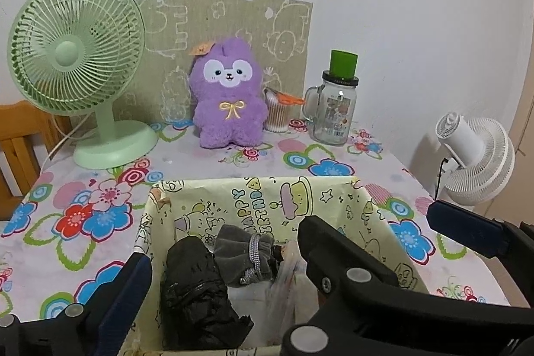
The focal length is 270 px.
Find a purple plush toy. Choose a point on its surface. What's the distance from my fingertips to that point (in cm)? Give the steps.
Where the fingertips would meet: pixel (241, 254), depth ≈ 13.1 cm
Purple plush toy: pixel (228, 99), depth ≈ 45.1 cm
Ahead = object depth − fingertip depth = 45.1 − 13.1 = 32.0 cm
Right of the fingertips ≈ -2.3 cm
Down from the fingertips ≈ -18.5 cm
Distance = √(ahead² + right² + down²) = √(32.0² + (-2.3)² + (-18.5)²) = 37.0 cm
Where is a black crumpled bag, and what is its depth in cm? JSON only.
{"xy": [196, 298], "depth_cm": 17.1}
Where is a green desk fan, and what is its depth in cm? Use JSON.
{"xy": [79, 68], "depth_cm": 28.5}
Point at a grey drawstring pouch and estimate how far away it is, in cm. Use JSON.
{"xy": [248, 254], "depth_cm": 21.3}
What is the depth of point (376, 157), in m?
0.486
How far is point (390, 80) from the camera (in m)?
0.593
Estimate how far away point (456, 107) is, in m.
0.661
